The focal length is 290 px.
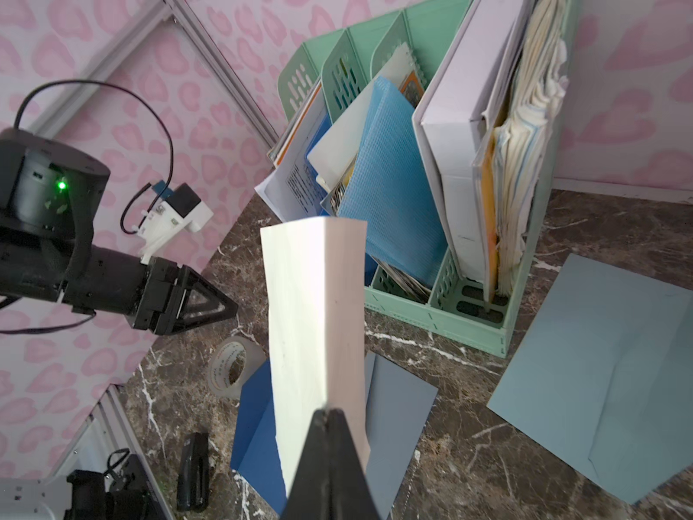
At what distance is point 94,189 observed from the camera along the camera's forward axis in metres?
0.213

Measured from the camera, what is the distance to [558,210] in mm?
440

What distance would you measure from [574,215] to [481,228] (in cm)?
26.2

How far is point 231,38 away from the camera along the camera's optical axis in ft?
1.957

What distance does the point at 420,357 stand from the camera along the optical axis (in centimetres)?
42.3

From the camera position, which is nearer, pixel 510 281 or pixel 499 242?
pixel 499 242

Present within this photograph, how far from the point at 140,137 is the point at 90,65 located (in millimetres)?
135

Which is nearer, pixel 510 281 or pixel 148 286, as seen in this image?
pixel 148 286

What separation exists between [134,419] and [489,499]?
2.216 ft

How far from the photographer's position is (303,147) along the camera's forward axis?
36.1cm

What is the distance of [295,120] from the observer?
350mm

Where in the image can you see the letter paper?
(314, 315)

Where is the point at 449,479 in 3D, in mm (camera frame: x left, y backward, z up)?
(-118, -348, -238)

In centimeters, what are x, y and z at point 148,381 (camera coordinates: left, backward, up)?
(45.6, -63.3, -25.9)

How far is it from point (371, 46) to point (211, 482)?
25.99 inches

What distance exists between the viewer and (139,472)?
0.518m

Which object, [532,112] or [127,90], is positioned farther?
[127,90]

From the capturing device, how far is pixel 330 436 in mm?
79
